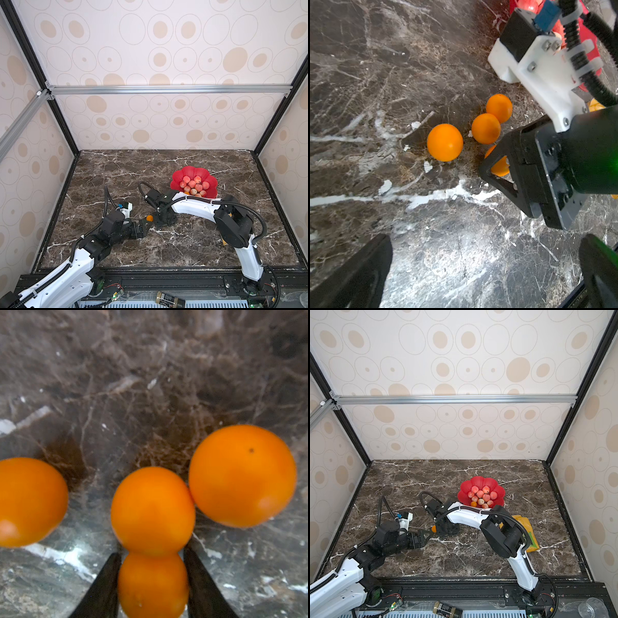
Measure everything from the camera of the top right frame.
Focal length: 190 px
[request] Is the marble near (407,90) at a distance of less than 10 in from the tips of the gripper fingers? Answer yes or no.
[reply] Yes
